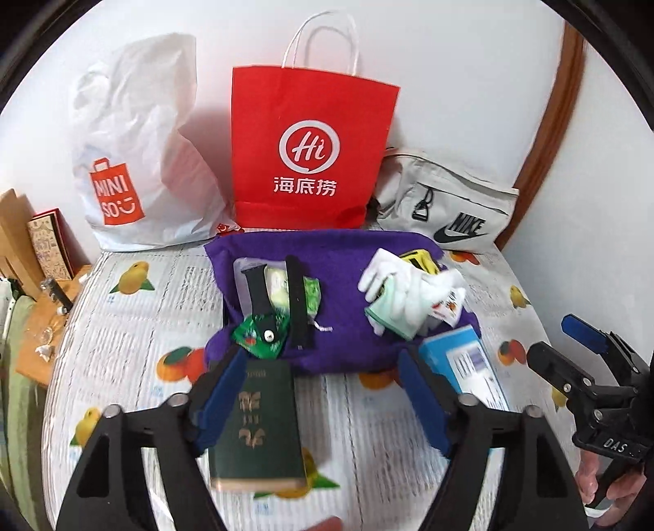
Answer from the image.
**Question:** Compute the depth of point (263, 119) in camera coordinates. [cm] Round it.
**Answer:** Around 28 cm.

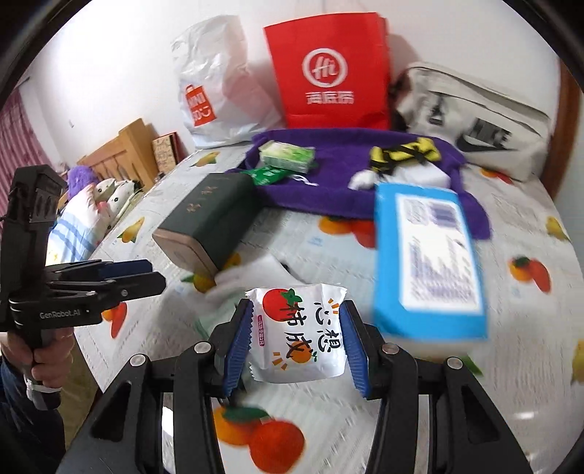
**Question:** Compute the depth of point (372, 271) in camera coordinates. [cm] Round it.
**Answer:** Around 21 cm.

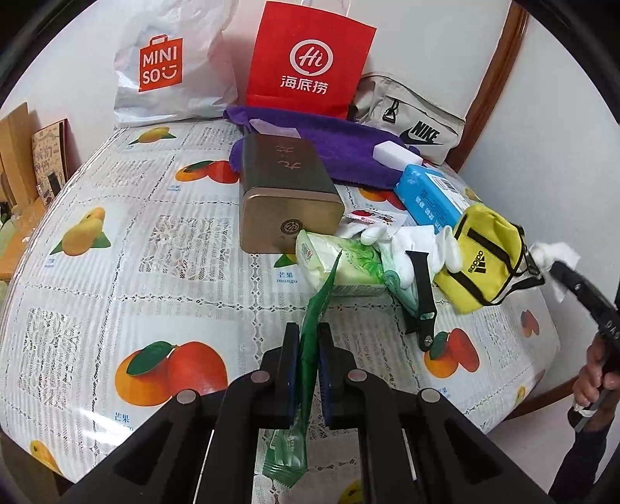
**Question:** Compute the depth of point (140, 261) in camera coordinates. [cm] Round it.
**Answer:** Around 16 cm.

